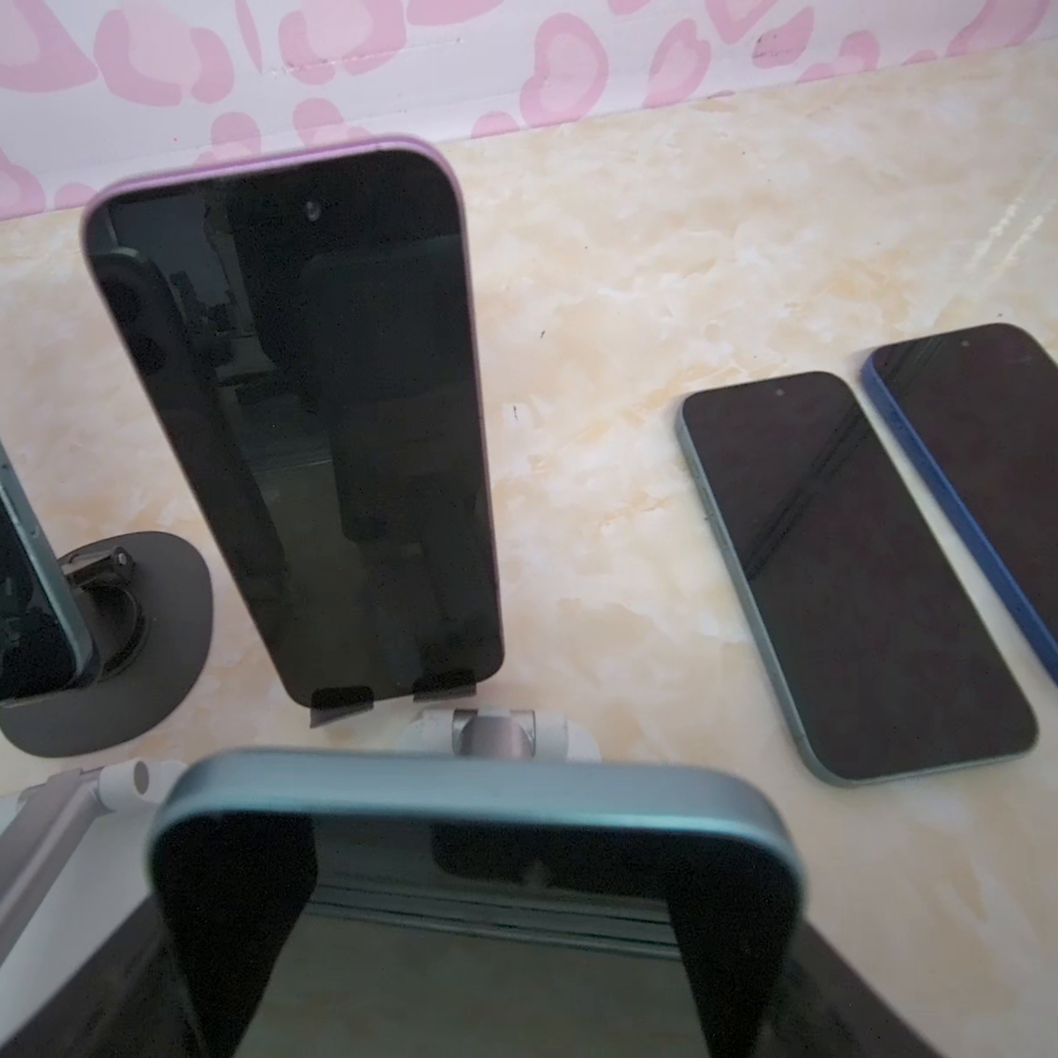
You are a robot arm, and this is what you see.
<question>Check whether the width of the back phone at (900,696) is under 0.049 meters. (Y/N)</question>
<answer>N.</answer>
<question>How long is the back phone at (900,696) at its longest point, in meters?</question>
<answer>0.144</answer>
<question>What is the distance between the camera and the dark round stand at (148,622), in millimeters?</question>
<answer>227</answer>
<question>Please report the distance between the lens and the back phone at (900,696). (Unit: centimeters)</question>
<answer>18.8</answer>
